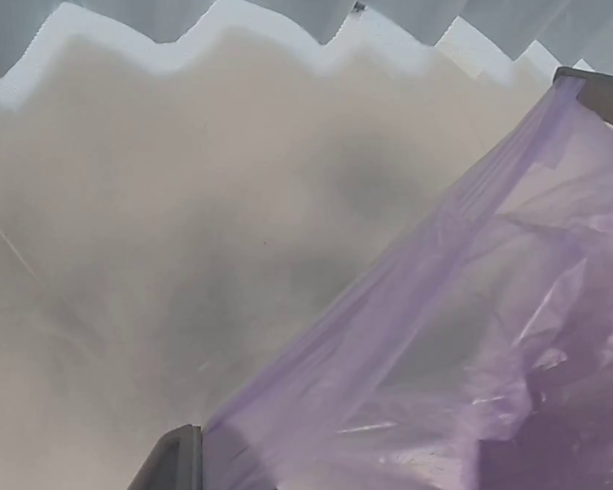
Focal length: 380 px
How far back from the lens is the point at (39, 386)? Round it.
0.24 m.
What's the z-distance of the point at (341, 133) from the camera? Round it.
0.44 m.
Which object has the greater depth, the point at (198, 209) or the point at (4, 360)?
The point at (198, 209).
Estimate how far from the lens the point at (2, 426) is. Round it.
0.22 m.
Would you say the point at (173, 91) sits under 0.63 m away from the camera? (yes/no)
Yes.
